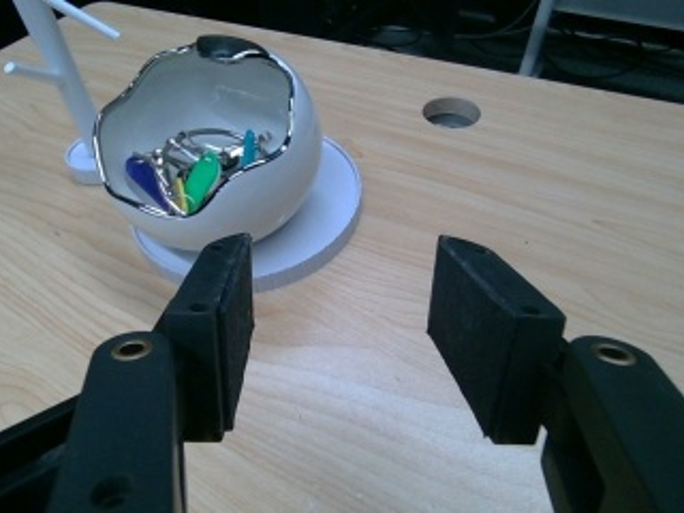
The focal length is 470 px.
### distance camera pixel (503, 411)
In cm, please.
Roughly 8.1 centimetres

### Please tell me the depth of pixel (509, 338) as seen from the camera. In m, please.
Roughly 0.076 metres

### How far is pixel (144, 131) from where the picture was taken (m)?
Roughly 0.305 metres

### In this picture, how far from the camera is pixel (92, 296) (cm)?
Roughly 29.3 centimetres

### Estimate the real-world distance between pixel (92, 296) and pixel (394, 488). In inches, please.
Roughly 8.6 inches

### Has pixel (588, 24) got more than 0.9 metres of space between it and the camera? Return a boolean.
True

